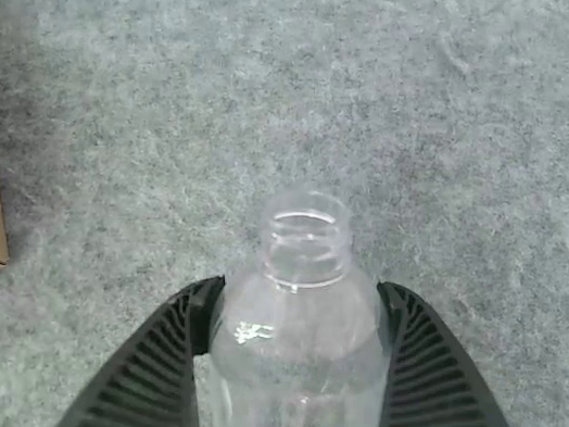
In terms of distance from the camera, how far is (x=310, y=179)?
23.4 centimetres

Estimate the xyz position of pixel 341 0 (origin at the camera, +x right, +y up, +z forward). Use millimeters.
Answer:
(32, 119, 273)

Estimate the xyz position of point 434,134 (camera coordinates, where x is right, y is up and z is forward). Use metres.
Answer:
(0.076, 0.040, 0.242)

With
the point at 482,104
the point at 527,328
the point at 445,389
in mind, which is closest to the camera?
the point at 445,389

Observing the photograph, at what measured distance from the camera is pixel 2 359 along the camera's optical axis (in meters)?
0.209

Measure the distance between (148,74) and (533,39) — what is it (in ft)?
0.681

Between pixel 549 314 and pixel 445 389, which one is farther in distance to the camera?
pixel 549 314

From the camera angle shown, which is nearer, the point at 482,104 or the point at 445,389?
the point at 445,389

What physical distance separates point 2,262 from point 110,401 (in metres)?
0.159

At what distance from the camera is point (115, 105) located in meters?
0.252

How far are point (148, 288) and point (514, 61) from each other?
21.9 centimetres

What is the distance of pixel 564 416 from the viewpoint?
195 mm

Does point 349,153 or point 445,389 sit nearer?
point 445,389

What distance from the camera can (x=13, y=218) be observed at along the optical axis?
0.762ft

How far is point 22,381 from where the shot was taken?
20.5 cm

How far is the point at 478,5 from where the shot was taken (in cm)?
27.1

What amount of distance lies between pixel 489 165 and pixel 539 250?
0.047m

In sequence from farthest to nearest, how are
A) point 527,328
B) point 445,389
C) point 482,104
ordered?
point 482,104 > point 527,328 > point 445,389

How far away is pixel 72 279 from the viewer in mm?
220

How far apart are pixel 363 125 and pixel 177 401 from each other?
18.2 centimetres

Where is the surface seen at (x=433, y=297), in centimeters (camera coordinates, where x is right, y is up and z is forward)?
(6.6, -3.7, 21.3)

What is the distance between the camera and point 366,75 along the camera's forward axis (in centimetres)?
25.5

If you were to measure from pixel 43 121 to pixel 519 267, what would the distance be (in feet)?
0.780
